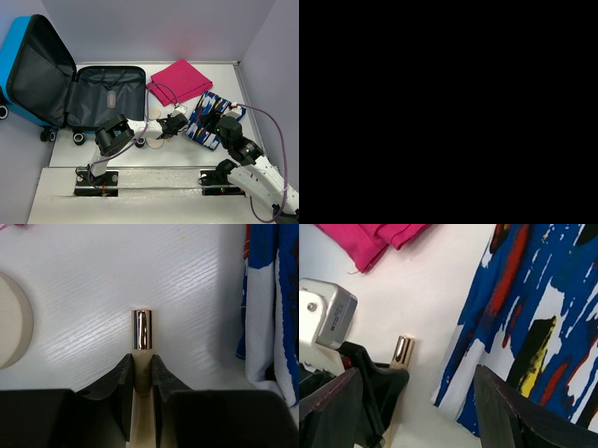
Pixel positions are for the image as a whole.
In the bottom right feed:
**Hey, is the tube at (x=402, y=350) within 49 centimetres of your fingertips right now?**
yes

